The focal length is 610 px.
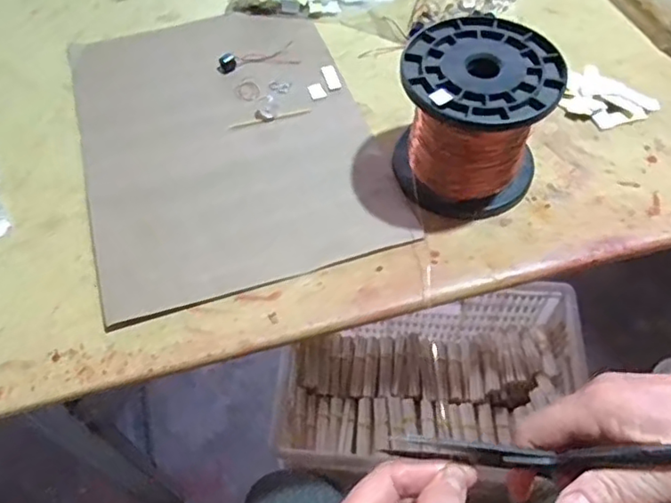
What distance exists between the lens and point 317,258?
38.9cm

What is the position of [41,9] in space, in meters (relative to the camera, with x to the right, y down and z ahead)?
(-0.265, -0.218, 0.545)

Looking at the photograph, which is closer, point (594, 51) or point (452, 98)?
point (452, 98)

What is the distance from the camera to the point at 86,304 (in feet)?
1.222

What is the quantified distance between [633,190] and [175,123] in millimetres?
333

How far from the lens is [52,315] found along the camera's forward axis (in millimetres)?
368

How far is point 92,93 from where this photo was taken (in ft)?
1.572

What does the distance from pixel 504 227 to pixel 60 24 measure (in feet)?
1.371

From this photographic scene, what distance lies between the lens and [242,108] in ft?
1.536

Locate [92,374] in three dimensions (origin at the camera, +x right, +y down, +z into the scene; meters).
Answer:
(-0.139, 0.071, 0.347)

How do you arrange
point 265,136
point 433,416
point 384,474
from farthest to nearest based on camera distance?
1. point 433,416
2. point 265,136
3. point 384,474

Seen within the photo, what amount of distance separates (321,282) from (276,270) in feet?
0.099

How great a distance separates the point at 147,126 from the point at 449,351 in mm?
691

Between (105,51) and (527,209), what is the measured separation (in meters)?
0.361

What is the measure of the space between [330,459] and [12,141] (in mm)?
584

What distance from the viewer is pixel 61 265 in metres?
0.390

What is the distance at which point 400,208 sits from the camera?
16.08 inches

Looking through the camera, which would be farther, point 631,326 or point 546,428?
point 631,326

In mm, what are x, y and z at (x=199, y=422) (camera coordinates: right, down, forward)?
(-238, 301, 1063)

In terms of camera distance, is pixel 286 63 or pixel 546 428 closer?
pixel 546 428

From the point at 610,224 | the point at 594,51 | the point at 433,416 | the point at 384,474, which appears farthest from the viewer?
the point at 433,416

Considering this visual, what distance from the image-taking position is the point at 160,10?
1.758 feet

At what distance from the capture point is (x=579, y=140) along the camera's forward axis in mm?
445
